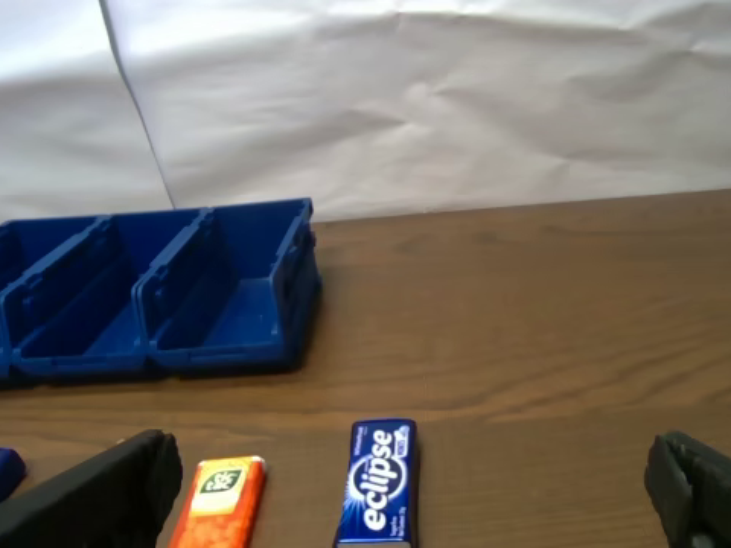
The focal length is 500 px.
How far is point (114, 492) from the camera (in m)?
0.077
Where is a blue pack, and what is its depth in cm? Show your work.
Location: (378, 480)
Edges: (346, 483), (416, 483)
Apparent size = 416 - 346 = 70 px
Physical size ≈ 3.7 cm
Distance from the camera = focal length × physical size / apparent size = 500 × 3.7 / 70 = 26.4 cm
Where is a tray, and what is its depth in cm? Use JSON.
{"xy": [136, 297], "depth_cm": 34.0}
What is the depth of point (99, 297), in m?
0.440
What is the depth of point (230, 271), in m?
0.478
